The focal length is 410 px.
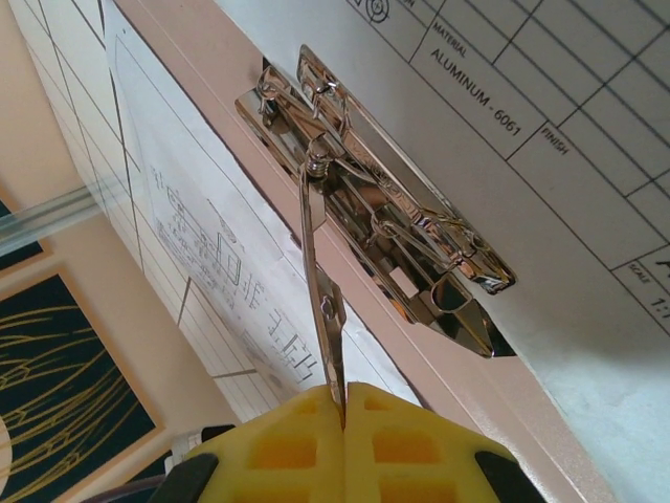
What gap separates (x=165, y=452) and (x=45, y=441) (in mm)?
176

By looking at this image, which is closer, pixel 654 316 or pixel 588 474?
pixel 654 316

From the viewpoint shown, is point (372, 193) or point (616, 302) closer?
point (616, 302)

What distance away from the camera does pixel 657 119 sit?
0.052m

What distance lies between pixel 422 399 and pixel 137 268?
27.65 inches

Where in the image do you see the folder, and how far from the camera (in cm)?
(491, 410), 11.1 cm

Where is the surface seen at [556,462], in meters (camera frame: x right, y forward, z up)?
(0.055, 0.101, -0.051)

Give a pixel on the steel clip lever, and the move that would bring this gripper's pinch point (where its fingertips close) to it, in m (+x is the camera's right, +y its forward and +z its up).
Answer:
[326, 304], offset (-0.004, 0.004, 0.023)

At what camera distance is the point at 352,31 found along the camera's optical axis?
83 millimetres

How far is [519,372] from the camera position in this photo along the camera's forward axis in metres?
0.094

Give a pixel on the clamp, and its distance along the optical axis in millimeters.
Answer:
[397, 230], 101 millimeters

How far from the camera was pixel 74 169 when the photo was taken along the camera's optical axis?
66.2 centimetres

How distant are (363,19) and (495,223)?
4.7cm

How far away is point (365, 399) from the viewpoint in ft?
0.268

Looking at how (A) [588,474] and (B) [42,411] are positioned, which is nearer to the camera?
(A) [588,474]

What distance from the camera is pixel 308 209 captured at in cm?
10.6

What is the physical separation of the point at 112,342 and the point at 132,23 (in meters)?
0.641

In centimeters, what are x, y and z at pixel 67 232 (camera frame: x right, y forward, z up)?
(-46.5, 71.3, 4.2)

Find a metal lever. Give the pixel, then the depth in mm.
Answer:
(329, 327), 94 mm

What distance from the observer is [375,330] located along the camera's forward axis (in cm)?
14.1

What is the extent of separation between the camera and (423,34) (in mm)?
72
